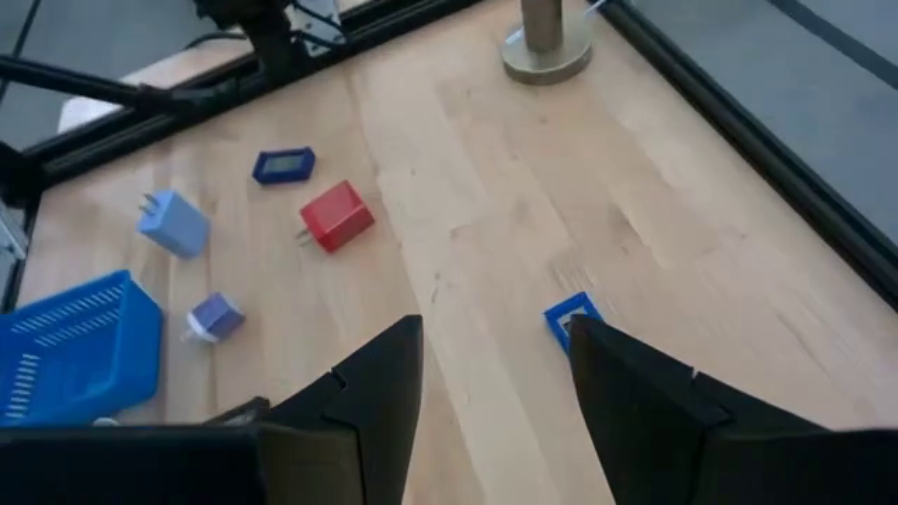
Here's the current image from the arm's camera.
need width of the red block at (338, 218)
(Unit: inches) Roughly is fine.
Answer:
It's about 2 in across.
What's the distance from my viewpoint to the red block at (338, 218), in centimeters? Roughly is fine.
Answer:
Roughly 42 cm.
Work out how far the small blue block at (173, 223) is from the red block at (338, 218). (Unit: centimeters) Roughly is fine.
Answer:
That's roughly 17 cm.
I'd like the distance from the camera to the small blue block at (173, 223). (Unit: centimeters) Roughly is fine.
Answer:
Looks like 44 cm.
